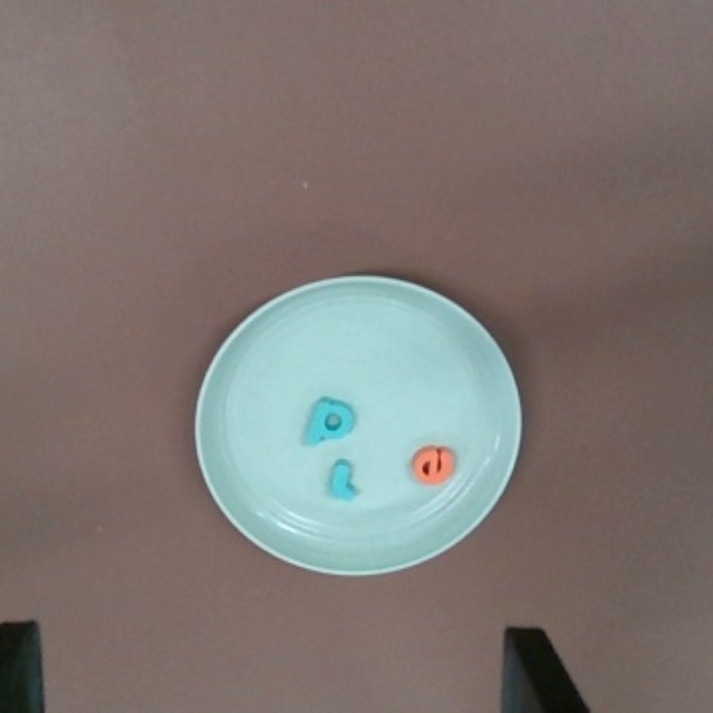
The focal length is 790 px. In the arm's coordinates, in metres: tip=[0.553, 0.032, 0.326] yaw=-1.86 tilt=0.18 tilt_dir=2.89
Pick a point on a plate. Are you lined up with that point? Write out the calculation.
Plate: at (389, 326)
Where the gripper would land: (304, 304)
Gap right in the picture ≈ 0.051 m
Gap up in the picture ≈ -0.015 m
Picture right, in the arm's axes = (cos(yaw), sin(yaw)) = (cos(-1.86), sin(-1.86)) = (-0.285, -0.958)
Picture up, in the arm's axes = (-sin(yaw), cos(yaw)) = (0.958, -0.285)
Move = gap right × picture right + gap up × picture up = 0.051 × (-0.285, -0.958) + (-0.015) × (0.958, -0.285) = (-0.029, -0.045) m
Target = tip + move = (0.553, 0.032) + (-0.029, -0.045) = (0.524, -0.013) m
Length of the move = √((-0.029)² + (-0.045)²) = 0.054 m
Lined up (within 0.02 m)? 0.054 ≥ 0.02, so no
